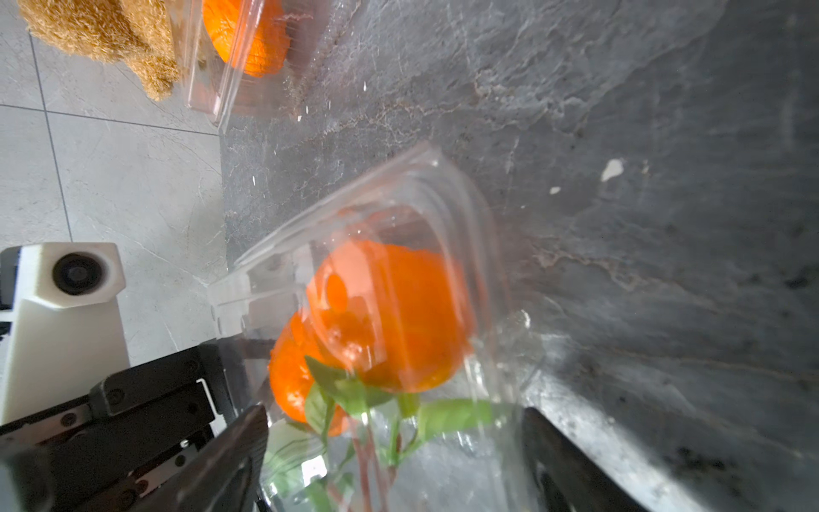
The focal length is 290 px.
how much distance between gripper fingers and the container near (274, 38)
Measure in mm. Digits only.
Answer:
238
